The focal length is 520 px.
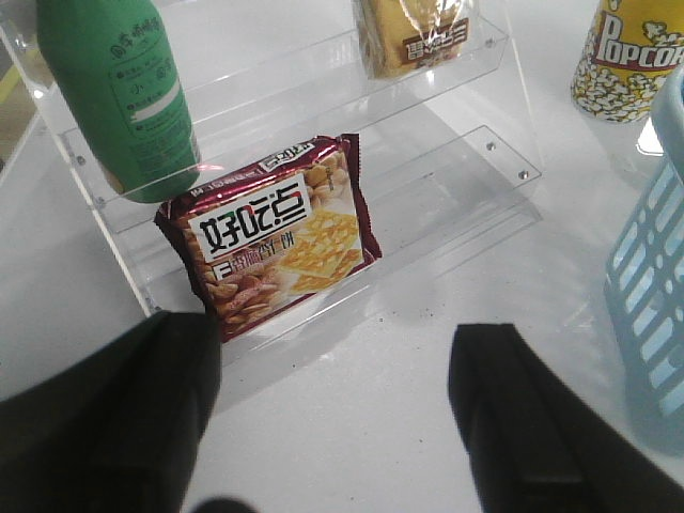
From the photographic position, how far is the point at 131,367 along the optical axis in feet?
0.298

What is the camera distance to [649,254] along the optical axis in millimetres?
358

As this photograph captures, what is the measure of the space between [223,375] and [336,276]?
0.367ft

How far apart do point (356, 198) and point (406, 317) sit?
0.108m

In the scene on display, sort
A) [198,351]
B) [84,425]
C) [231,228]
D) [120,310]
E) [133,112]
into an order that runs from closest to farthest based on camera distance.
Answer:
[84,425]
[198,351]
[133,112]
[231,228]
[120,310]

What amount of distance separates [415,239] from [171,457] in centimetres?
40.0

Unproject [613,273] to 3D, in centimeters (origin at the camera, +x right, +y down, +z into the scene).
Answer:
(21.5, 3.2, 41.8)

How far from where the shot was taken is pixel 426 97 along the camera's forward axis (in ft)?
1.407

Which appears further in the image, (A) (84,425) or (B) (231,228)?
(B) (231,228)

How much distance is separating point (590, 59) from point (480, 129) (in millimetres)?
125

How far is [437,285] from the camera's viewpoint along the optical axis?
1.441ft

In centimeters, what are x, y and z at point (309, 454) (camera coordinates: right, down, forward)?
(-2.3, 15.1, 36.0)

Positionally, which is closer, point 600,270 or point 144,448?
point 144,448

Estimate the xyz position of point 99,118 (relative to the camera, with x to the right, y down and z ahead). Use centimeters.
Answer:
(-13.7, -6.5, 29.9)

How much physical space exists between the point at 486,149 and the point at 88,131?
1.217 ft

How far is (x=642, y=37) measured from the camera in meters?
0.473

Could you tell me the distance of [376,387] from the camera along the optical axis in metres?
0.387

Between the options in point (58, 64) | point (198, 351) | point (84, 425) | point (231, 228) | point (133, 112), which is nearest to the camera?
point (84, 425)

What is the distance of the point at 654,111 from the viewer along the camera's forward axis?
312 millimetres

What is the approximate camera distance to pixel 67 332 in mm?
414

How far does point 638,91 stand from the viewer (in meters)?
0.517

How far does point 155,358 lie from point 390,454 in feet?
0.984

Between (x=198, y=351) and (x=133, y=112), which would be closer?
(x=198, y=351)
